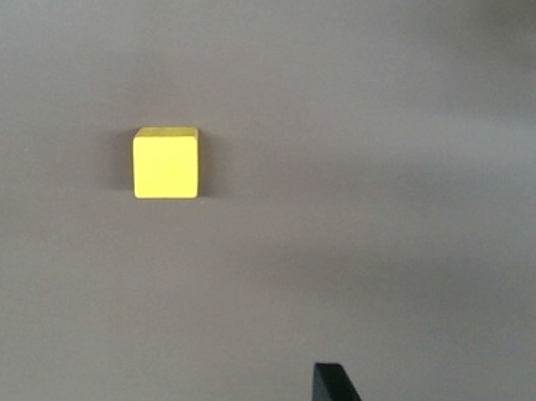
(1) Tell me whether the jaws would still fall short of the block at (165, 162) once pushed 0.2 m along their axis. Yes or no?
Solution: yes
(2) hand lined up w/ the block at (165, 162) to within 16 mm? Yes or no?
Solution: no
